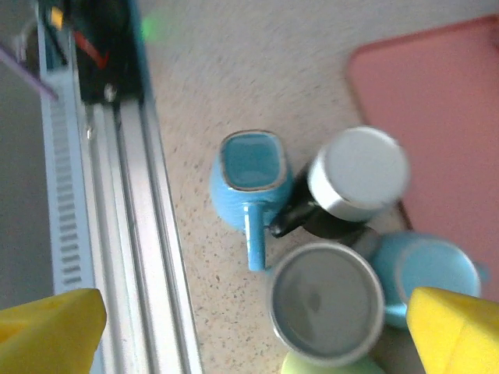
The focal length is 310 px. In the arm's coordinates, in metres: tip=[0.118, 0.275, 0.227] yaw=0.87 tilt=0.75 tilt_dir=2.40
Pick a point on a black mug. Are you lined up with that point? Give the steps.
Black mug: pixel (354, 182)
Spot straight below the gripper: (247, 288)
Offset right in the image ~ 0.079 m
Offset up in the image ~ 0.076 m
Image right, in the arm's axes = (cos(yaw), sin(yaw)) = (cos(0.87), sin(0.87)) = (0.645, 0.764)
Image up, in the arm's axes = (-sin(yaw), cos(yaw)) = (-0.764, 0.645)
Move = offset right * image right + offset up * image up = 0.079 * (0.645, 0.764) + 0.076 * (-0.764, 0.645) = (-0.007, 0.109) m
New position = tip + move = (0.118, 0.275) + (-0.007, 0.109) = (0.111, 0.384) m
Distance to move = sqrt((-0.007)**2 + 0.109**2) = 0.109 m
Lined up (within 0.02 m)? 0.109 >= 0.02, so no
